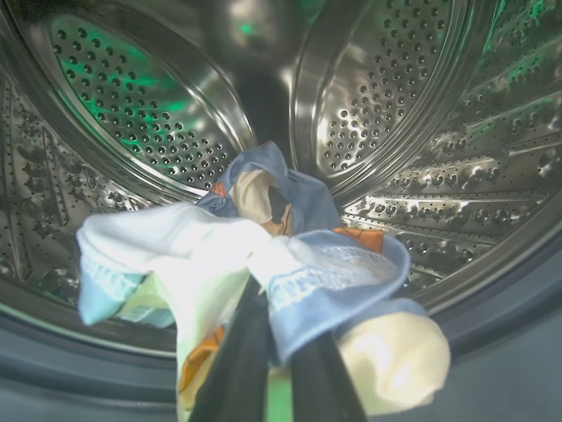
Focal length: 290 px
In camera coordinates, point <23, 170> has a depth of 0.275 meters.
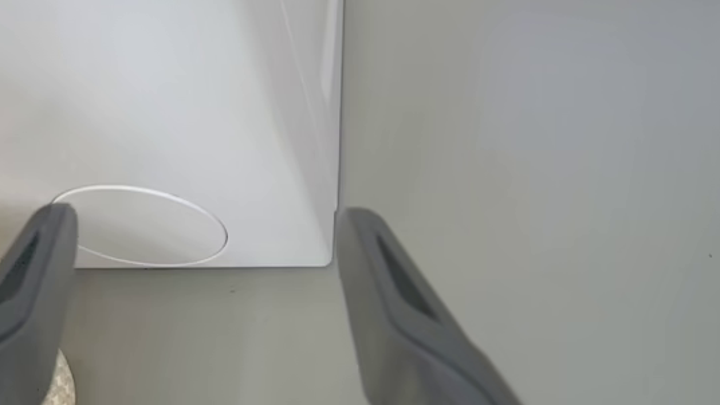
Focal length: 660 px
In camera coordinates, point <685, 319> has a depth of 0.409 meters.
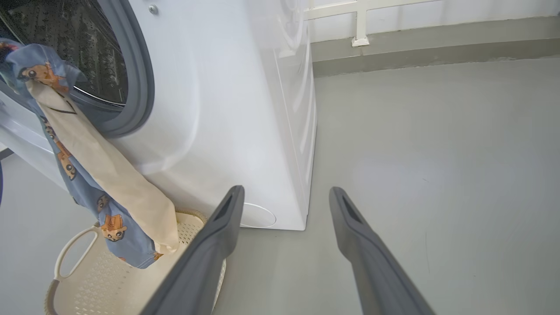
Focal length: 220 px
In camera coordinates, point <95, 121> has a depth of 0.339 meters.
